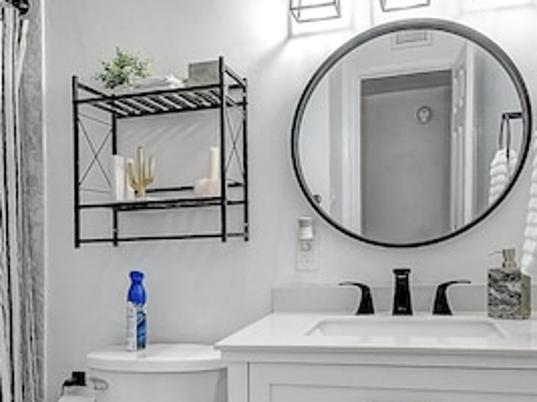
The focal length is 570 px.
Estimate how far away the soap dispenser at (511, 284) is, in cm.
159.0
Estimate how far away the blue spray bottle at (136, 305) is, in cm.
181.6
